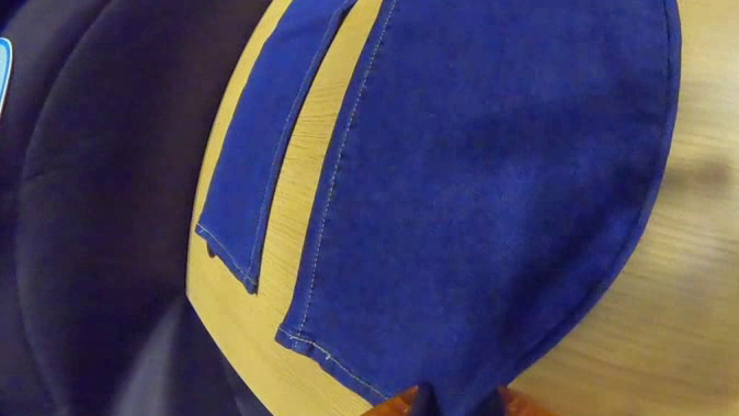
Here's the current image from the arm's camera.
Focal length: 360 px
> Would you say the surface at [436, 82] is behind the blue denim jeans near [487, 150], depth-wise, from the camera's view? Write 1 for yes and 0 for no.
1
